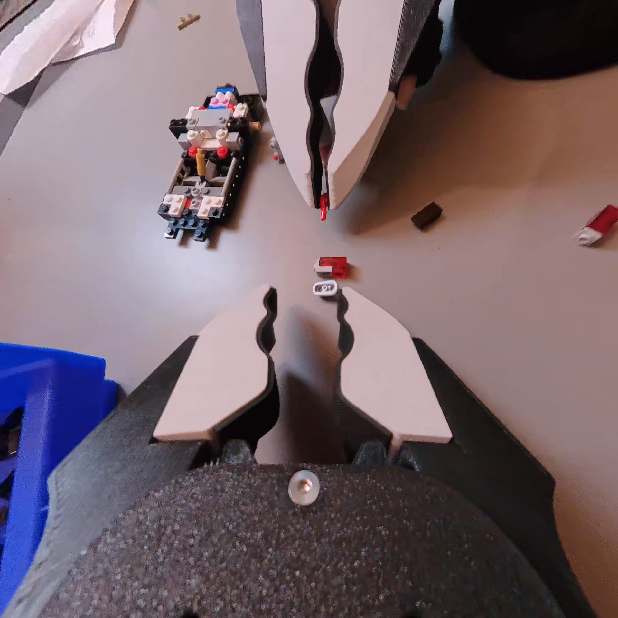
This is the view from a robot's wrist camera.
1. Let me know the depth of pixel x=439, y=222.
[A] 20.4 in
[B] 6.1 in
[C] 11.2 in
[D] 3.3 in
[B]
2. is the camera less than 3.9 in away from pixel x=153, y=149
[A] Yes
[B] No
[B]
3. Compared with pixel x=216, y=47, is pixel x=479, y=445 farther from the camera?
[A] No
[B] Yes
[A]
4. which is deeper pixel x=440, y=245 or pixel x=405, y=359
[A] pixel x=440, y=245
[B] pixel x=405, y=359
[A]
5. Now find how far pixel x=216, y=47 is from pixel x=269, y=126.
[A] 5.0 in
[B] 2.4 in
[A]
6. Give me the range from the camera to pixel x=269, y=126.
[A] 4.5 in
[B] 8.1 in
[B]
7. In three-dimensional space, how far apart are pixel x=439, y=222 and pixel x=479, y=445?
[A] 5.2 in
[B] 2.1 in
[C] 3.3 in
[A]
